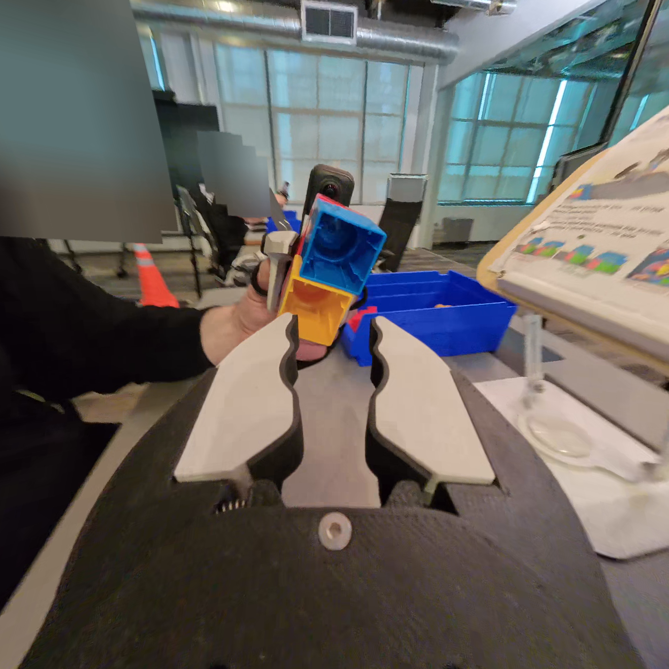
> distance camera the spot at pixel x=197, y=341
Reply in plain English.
Close to 0.35 meters.
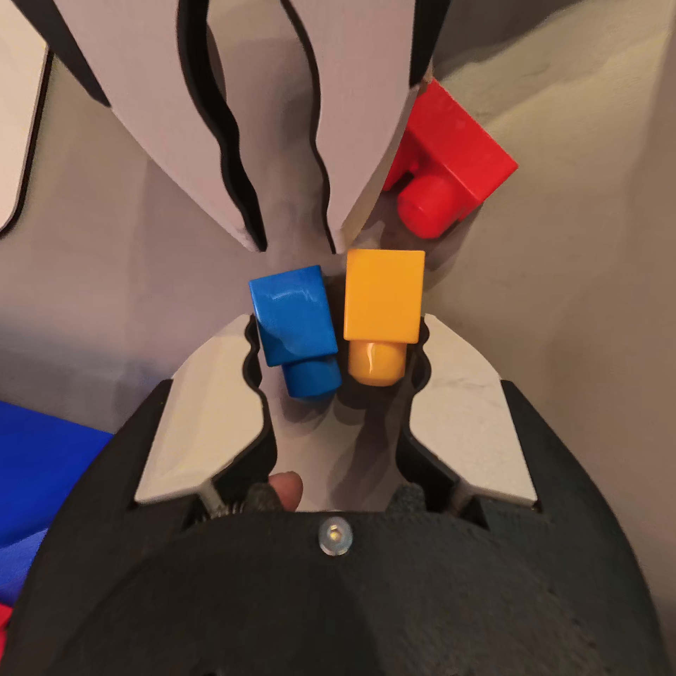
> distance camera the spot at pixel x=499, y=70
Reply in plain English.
Close to 0.14 meters.
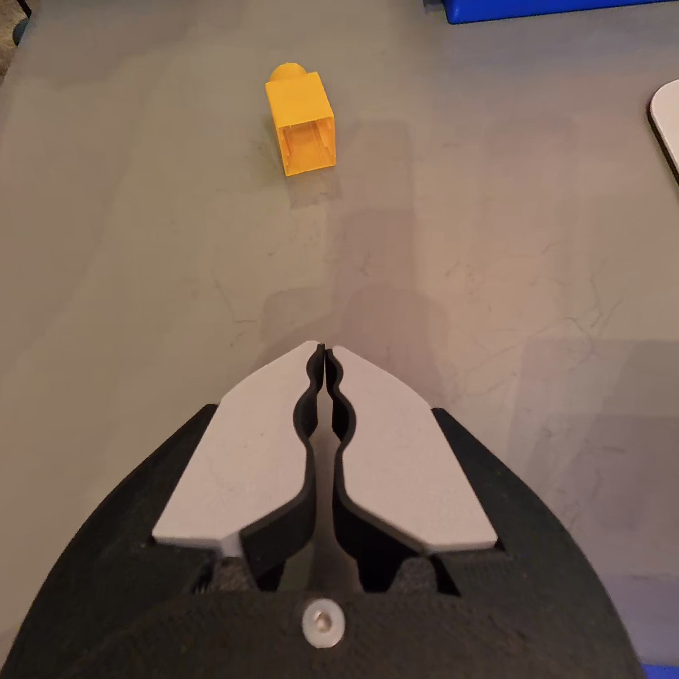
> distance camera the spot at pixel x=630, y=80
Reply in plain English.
Close to 0.25 meters.
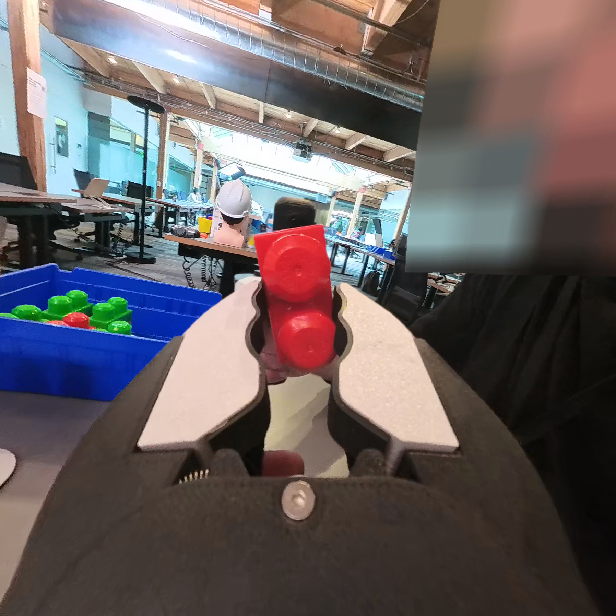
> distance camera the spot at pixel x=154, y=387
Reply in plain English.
Close to 0.07 meters.
